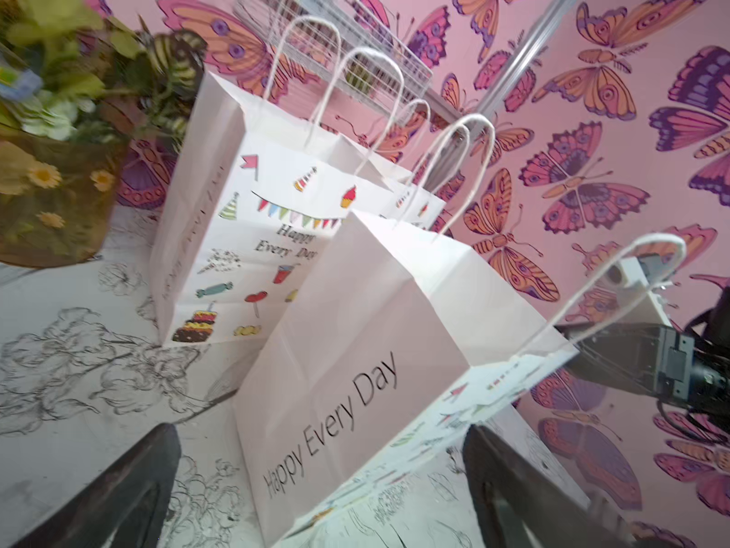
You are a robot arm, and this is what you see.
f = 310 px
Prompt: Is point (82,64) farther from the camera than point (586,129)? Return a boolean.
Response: False

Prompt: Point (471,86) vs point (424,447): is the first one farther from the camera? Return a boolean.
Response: True

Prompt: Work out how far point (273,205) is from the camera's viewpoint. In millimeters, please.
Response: ~288 millimetres.

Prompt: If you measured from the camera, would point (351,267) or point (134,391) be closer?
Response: Point (351,267).

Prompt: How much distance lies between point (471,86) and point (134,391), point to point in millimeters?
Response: ~869 millimetres.

